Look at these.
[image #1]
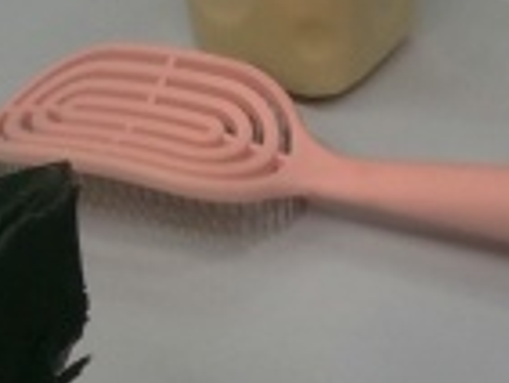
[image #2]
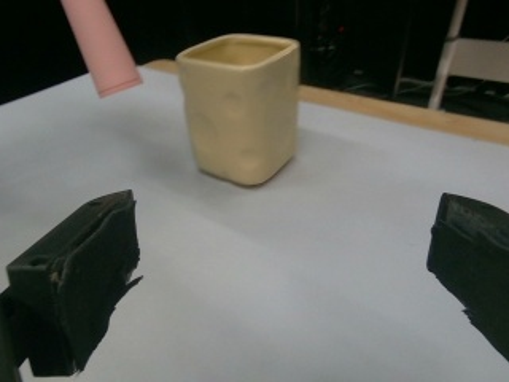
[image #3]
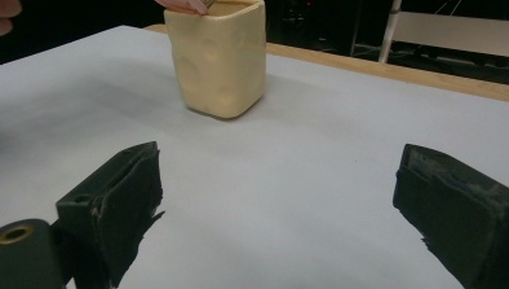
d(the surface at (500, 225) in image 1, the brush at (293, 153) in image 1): 0.073 m.
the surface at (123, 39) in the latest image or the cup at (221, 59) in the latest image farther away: The surface at (123, 39) in the latest image.
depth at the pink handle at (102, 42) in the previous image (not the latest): 0.214 m.
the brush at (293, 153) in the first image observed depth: 0.271 m.
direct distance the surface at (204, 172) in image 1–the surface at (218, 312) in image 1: 0.046 m.
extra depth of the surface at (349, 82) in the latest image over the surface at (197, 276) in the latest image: 0.196 m.
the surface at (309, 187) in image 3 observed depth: 0.234 m.
